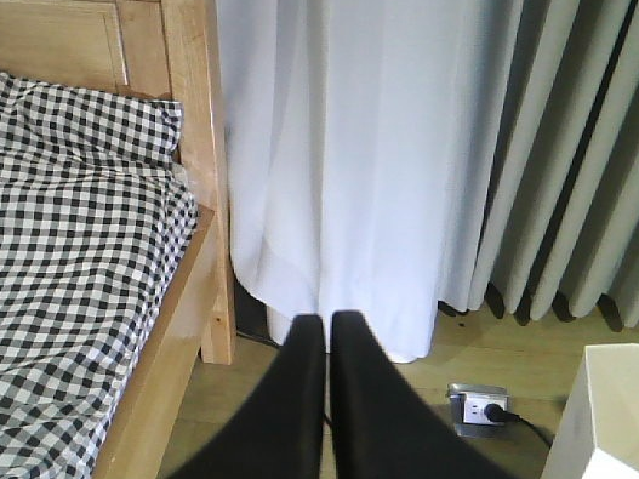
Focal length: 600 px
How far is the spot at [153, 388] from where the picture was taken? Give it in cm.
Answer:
77.5 cm
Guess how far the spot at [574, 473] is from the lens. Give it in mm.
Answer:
686 mm
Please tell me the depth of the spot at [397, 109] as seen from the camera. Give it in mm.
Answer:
997 mm
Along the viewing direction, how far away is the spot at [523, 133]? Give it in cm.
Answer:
112.2 cm
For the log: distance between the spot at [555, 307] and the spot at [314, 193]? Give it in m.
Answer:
0.760 m
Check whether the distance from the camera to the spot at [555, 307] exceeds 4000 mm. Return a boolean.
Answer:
False
